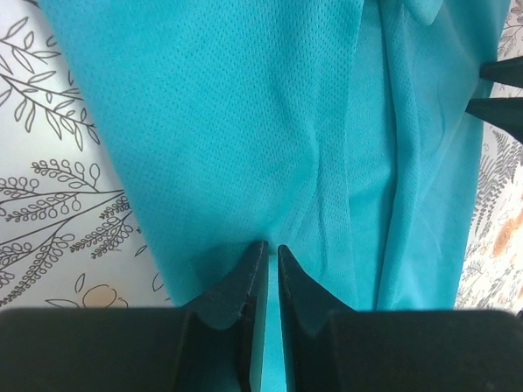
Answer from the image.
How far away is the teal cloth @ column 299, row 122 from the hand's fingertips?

Approx. 0.055 m

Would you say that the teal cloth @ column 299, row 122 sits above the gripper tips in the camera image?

Yes

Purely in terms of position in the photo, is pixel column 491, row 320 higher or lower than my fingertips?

Lower

